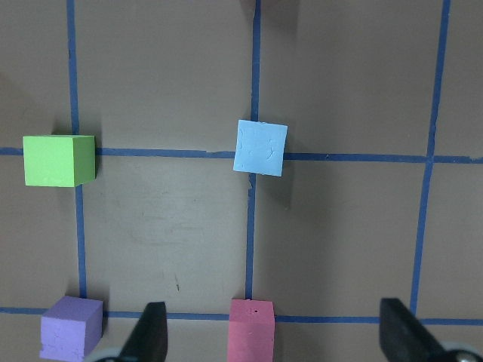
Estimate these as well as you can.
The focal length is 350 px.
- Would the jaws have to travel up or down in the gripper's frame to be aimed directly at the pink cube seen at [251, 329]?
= down
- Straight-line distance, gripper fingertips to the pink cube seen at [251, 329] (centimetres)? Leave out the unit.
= 31.6
